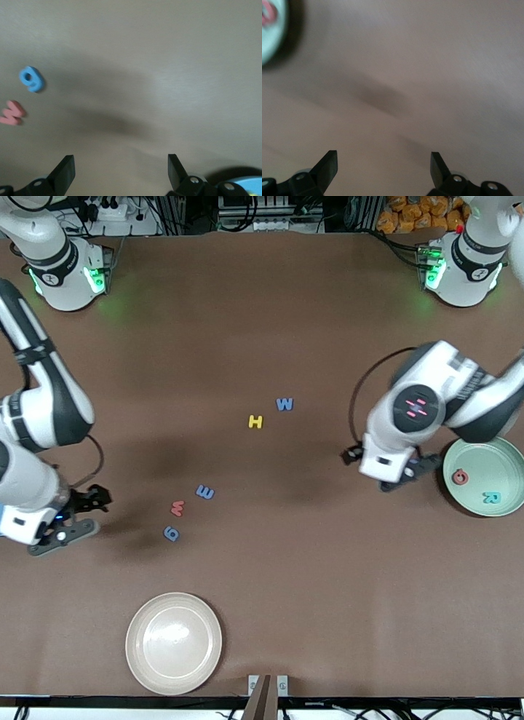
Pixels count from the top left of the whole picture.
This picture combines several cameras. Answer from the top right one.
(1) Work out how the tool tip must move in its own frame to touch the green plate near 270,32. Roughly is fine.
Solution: Left by 16 centimeters, up by 15 centimeters and forward by 7 centimeters
